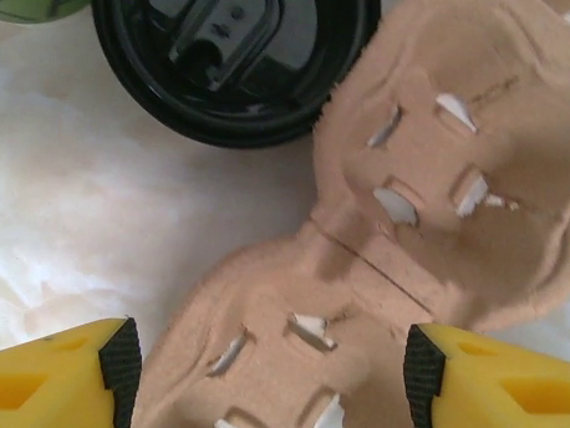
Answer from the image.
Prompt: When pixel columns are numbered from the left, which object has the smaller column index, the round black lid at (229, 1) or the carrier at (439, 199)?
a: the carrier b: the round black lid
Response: b: the round black lid

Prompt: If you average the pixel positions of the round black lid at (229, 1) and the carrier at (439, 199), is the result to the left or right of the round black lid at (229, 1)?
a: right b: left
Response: a: right

